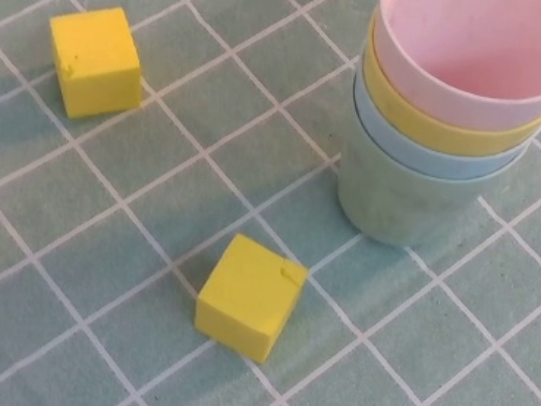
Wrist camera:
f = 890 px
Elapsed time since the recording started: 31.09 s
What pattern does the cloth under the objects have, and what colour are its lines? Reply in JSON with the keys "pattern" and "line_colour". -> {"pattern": "grid", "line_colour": "white"}
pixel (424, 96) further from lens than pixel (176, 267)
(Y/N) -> N
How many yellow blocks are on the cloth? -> Two yellow blocks
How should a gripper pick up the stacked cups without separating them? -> Grip the outermost cup gently around its sides and lift the stack straight up, keeping it upright.
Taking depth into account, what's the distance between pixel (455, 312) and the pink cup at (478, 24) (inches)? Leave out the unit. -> 5
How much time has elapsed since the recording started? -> 31.09 s have elapsed since the recording started.
